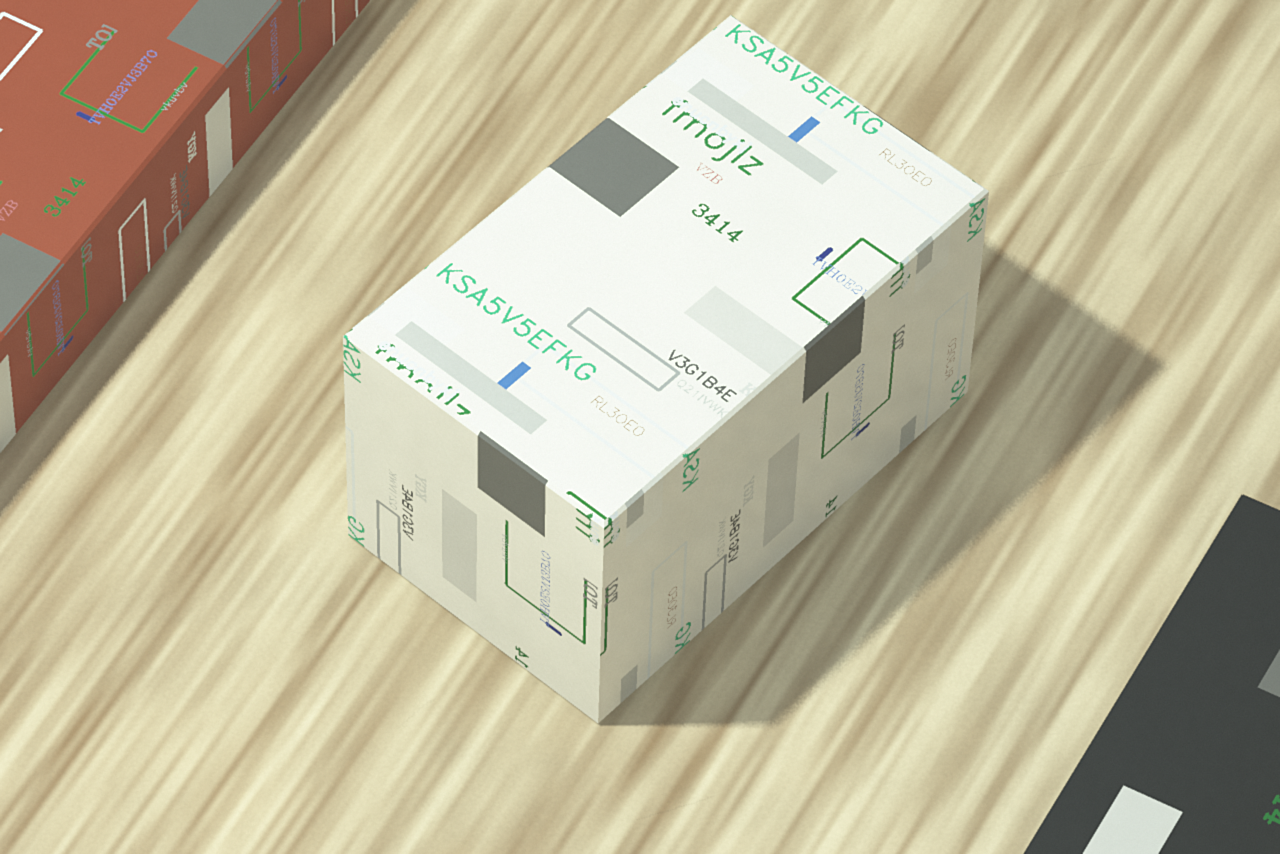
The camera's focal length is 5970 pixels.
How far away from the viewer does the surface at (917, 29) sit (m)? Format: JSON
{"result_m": 1.33}
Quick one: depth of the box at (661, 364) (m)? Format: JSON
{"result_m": 1.18}
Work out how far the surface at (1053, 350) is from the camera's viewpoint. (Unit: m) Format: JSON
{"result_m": 1.27}
